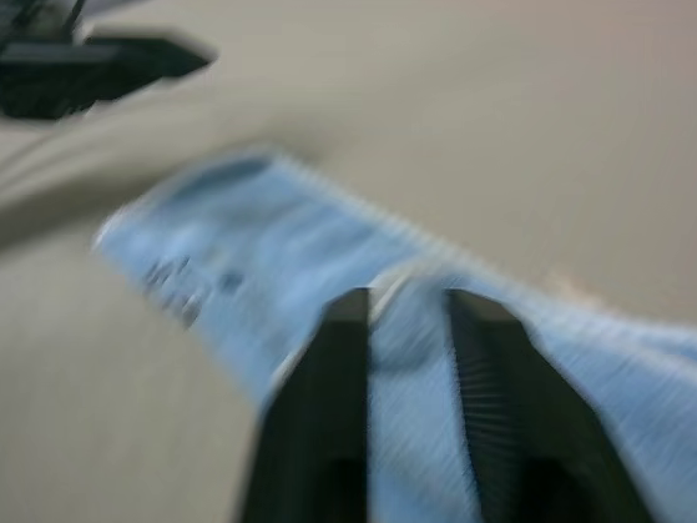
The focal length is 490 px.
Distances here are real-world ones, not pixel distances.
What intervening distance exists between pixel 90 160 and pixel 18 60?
0.340 ft

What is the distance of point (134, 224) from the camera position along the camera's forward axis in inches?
10.68

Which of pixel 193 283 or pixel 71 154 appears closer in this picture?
pixel 193 283

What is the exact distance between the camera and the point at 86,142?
34.3 centimetres

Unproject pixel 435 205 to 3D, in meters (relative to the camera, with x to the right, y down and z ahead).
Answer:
(0.044, -0.028, 0.247)

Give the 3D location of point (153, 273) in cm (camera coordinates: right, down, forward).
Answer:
(-9.6, 0.6, 24.3)

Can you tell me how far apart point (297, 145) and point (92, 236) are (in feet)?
0.42

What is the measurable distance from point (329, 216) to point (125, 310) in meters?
0.11

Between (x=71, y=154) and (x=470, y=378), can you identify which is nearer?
(x=470, y=378)

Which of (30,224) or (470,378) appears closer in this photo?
(470,378)

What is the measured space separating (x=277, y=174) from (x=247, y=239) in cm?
5.2

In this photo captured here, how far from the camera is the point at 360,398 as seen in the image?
6.6 centimetres

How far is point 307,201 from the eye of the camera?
0.849 feet

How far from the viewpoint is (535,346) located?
0.248ft

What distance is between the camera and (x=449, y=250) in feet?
0.73

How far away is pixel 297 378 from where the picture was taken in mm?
70

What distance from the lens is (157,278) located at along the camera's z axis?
241 mm

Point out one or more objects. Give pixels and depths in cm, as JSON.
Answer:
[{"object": "towel", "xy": [251, 242], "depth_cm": 24.5}]
